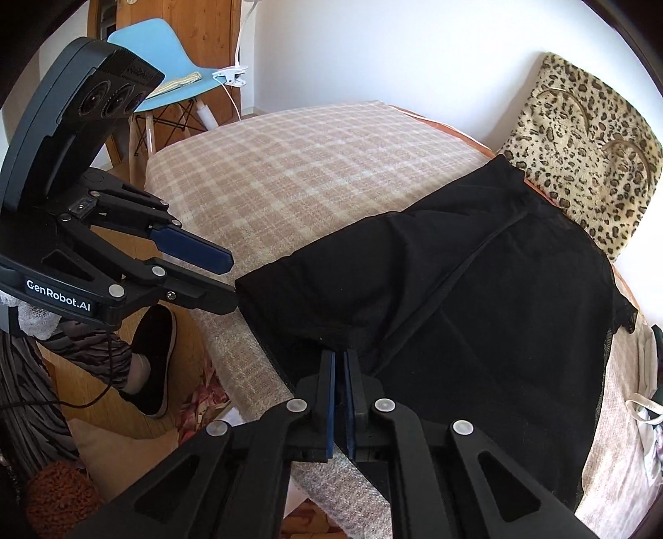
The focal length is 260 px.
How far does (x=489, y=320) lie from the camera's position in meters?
0.169

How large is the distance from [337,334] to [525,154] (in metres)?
0.576

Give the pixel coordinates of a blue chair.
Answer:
[165,57]

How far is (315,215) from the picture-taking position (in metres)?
0.224

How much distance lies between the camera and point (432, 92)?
54.4 cm

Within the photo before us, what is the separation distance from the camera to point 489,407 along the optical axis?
0.422 ft

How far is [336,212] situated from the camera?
0.229 metres

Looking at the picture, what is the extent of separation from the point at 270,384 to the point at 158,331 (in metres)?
0.484

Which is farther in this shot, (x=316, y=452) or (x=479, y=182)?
(x=479, y=182)

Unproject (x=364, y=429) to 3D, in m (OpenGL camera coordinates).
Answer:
(0.010, -0.045, -0.072)

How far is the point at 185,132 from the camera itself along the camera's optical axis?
0.730 metres

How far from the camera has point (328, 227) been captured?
0.216 m

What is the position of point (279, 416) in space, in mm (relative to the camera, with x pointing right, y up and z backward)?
(-17, -40, -71)

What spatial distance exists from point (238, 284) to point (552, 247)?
1.178 feet

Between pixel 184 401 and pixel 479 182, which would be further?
pixel 184 401

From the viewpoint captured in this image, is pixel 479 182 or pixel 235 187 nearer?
pixel 235 187

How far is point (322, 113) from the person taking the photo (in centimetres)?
43.6

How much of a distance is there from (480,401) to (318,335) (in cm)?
11.3
